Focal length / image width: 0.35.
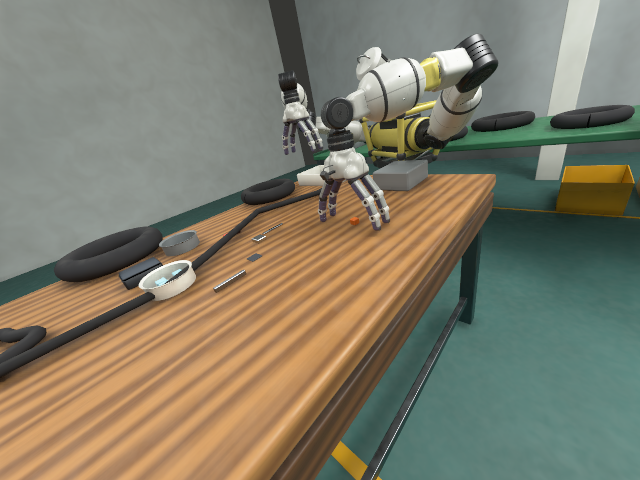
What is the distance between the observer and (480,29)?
3681 millimetres

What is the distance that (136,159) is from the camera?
4.62 metres

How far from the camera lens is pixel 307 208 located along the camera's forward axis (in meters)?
1.17

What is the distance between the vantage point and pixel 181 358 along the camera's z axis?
488mm

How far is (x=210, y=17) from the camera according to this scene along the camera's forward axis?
16.689 feet

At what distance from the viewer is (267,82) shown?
20.473 feet

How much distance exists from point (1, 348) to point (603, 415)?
1985 mm

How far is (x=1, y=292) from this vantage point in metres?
3.32

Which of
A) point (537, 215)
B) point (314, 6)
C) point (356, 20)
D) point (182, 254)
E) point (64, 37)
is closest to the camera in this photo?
point (182, 254)

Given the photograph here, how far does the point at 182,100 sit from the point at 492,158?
602.5 cm

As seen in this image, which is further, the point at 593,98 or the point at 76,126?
the point at 76,126

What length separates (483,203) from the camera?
3.191ft

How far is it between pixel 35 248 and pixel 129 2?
4390 millimetres

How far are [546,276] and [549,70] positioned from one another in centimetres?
358.1

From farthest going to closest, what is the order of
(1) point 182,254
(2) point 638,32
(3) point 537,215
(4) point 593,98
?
1. (4) point 593,98
2. (2) point 638,32
3. (3) point 537,215
4. (1) point 182,254

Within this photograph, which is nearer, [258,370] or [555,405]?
[258,370]

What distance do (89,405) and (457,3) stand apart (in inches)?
223.11

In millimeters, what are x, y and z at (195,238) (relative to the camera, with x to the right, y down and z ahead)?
(-512, -6, 1007)

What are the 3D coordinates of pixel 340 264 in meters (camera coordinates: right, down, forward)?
(0.057, 0.068, 0.676)

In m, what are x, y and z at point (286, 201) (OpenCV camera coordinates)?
(-0.166, -0.190, 1.212)

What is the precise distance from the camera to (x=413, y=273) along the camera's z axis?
1.920ft

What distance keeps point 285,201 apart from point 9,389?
38.73 inches

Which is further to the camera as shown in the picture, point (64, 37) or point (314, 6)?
point (314, 6)
